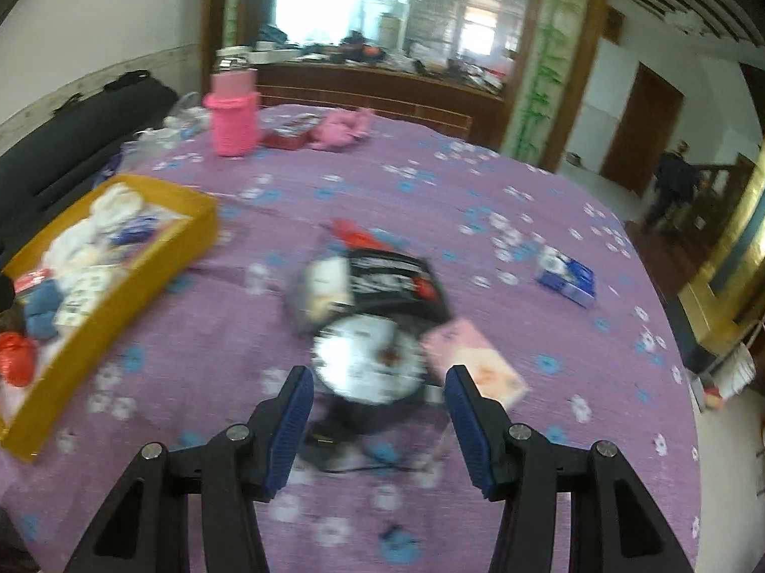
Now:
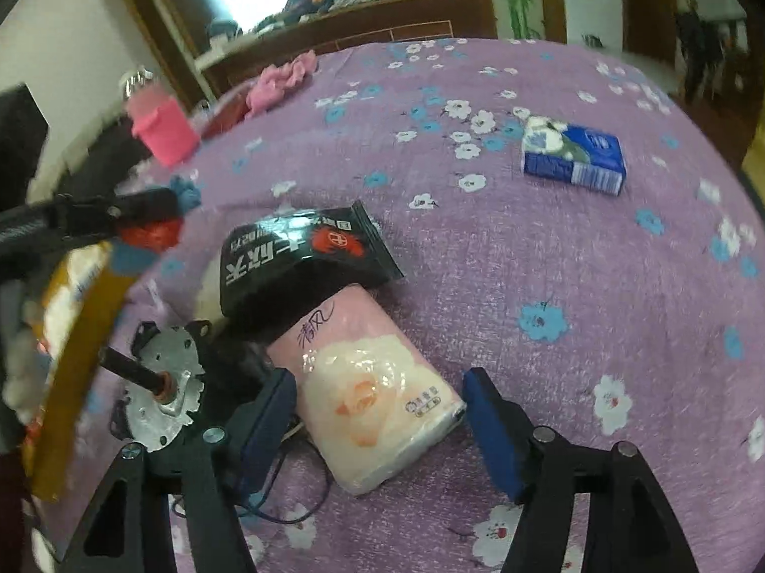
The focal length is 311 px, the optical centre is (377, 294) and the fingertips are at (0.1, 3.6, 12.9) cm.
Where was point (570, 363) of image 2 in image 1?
[561, 385]
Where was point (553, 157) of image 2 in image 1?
[558, 277]
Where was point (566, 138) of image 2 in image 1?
[567, 267]
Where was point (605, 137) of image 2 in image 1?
[587, 271]
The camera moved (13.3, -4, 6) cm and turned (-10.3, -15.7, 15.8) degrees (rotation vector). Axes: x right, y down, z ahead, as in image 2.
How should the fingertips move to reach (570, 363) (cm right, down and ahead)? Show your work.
In image 1: (561, 385)
Lens distortion: too large to triangulate
Estimated depth ~ 11.1 cm
Right of the camera ~ 8.2 cm
Down from the camera ~ 2.9 cm
Offset = (right, down, depth) - fingertips = (8.2, 2.9, 11.1) - (0.1, 3.6, 12.9) = (8.1, -0.7, -1.8) cm
Would closing now pinch that exact spot? no
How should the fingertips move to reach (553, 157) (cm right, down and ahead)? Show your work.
In image 1: (558, 277)
Lens distortion: too large to triangulate
Estimated depth ~ 15.5 cm
Right of the camera ~ 10.8 cm
Down from the camera ~ -8.4 cm
Offset = (right, down, depth) - fingertips = (10.8, -8.4, 15.5) - (0.1, 3.6, 12.9) = (10.7, -12.0, 2.6) cm
Would closing now pinch that exact spot? no
